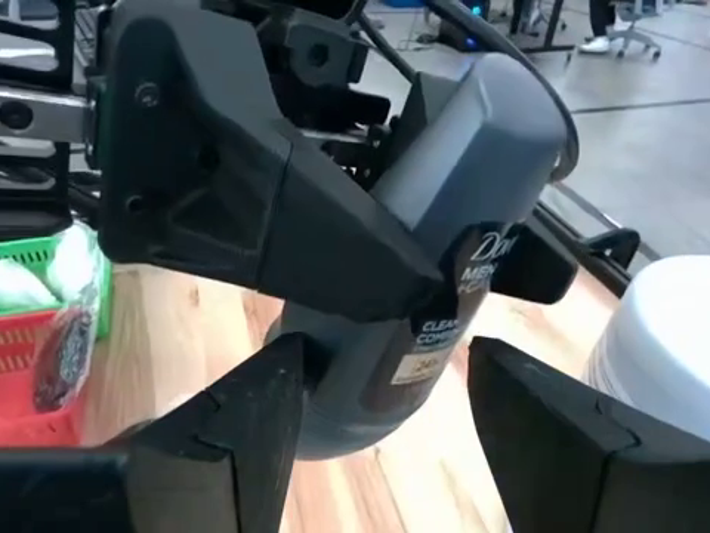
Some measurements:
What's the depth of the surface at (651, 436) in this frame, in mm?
It's about 63 millimetres away.

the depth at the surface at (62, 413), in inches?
That's 12.8 inches.

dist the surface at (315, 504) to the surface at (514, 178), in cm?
approx 31.7 centimetres

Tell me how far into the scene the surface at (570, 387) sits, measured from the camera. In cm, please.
7.8 centimetres or so.

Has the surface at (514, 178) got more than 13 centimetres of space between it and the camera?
nope

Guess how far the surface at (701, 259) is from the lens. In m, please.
Somewhere near 0.229 metres.

